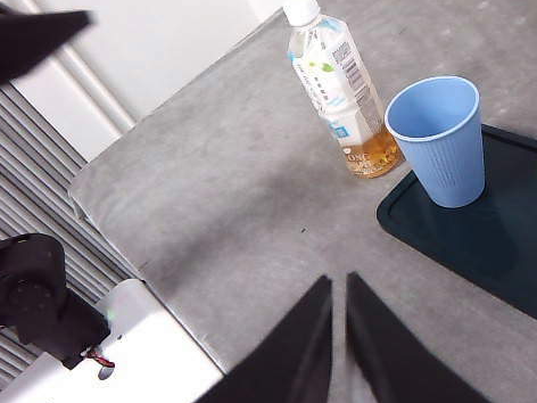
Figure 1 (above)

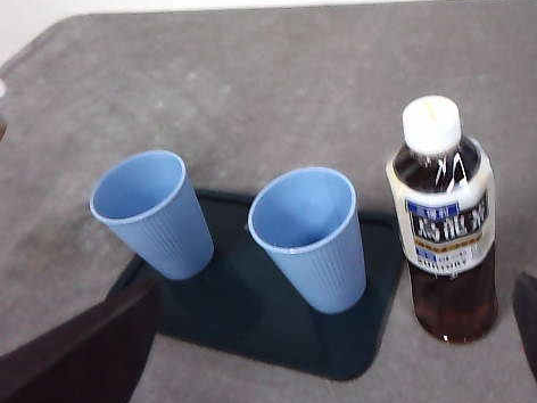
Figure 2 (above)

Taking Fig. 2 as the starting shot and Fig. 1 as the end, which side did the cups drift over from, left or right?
left
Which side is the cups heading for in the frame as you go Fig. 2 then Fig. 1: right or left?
right
